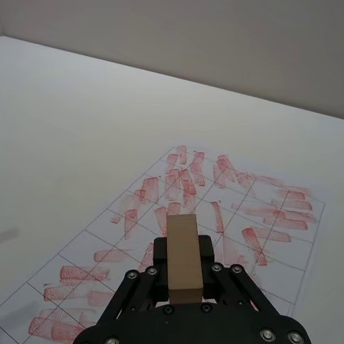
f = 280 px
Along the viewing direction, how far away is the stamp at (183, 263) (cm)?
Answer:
15.0cm.
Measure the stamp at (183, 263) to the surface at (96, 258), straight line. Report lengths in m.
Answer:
0.126m.
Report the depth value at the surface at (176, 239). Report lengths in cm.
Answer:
15.7cm.
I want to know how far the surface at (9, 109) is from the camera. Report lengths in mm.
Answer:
453mm.
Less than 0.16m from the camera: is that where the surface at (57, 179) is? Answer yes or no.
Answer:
No.
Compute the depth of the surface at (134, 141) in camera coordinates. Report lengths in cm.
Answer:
38.5cm.
